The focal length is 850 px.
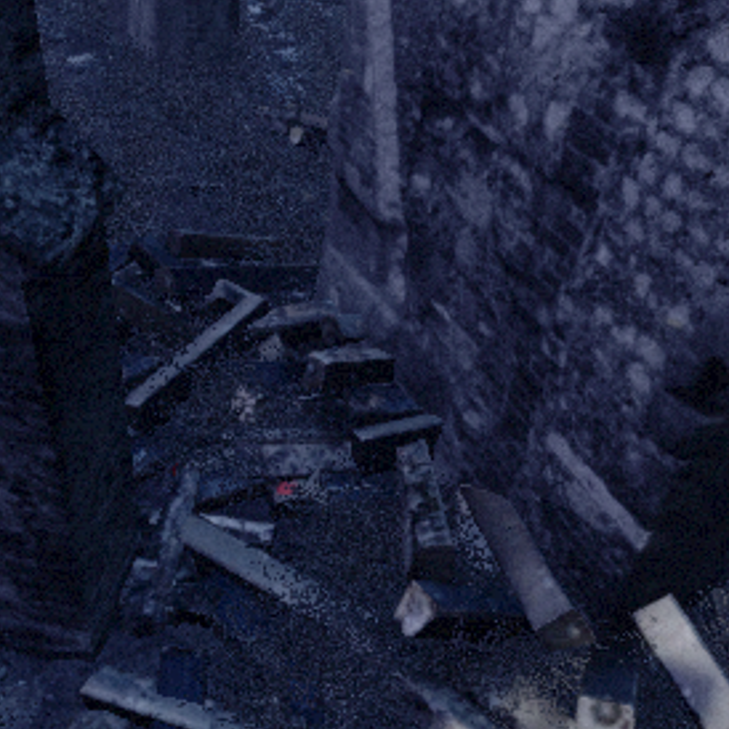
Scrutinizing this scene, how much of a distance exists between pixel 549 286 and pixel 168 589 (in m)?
2.33

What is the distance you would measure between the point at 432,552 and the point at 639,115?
80.3 inches

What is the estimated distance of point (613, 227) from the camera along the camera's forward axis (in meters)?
3.46

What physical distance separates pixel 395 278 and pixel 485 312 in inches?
38.6

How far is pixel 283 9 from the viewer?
12668 mm

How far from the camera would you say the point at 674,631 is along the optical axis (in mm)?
3874

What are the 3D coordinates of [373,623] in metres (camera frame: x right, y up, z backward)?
(0.04, -1.20, -3.83)

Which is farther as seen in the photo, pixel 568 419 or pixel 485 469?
pixel 485 469

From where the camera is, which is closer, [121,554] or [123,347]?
[121,554]

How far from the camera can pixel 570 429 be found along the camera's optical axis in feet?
12.8

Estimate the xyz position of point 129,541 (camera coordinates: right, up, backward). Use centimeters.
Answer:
(-113, -86, -405)

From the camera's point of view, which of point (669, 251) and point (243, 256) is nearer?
point (669, 251)

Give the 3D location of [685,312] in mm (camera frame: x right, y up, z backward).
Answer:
(1185, 181, -3164)

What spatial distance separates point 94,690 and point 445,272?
276cm

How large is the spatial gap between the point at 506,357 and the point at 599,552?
1084 millimetres

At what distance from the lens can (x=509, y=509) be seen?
14.4ft

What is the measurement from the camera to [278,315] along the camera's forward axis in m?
5.71

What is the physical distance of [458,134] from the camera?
14.6 ft

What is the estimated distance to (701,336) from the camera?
3.10 m

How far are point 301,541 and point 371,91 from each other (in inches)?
101

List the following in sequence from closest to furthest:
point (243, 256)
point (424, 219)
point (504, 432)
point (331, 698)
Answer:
point (331, 698)
point (504, 432)
point (424, 219)
point (243, 256)

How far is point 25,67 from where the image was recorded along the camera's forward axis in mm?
2802

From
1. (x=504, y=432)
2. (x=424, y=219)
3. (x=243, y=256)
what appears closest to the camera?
(x=504, y=432)
